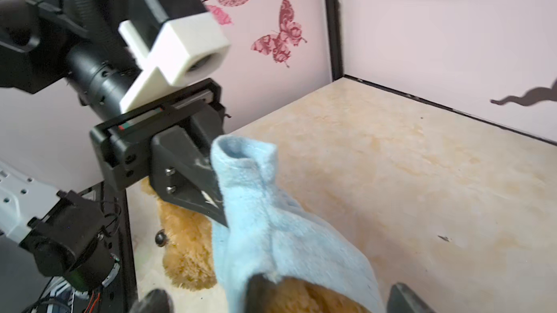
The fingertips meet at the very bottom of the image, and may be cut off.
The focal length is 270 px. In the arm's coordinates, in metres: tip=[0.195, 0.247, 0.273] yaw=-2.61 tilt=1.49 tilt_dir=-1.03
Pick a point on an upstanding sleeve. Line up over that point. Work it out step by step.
Upstanding sleeve: pixel (242, 150)
Going straight down, the gripper lands: below the image
Offset right in the image: about -0.016 m
Offset up in the image: about 0.080 m
Image right, in the arm's axes = (cos(yaw), sin(yaw)) = (cos(-2.61), sin(-2.61)) = (-0.862, -0.507)
Image up, in the arm's axes = (-sin(yaw), cos(yaw)) = (0.507, -0.862)
Move = offset right * image right + offset up * image up = -0.016 * (-0.862, -0.507) + 0.080 * (0.507, -0.862) = (0.054, -0.061) m
Goal = tip + move = (0.195, 0.247) + (0.054, -0.061) = (0.249, 0.186) m
Distance to move = sqrt(0.054^2 + (-0.061)^2) = 0.081 m
Lined up before moving (within 0.02 m)? 0.081 >= 0.02, so no
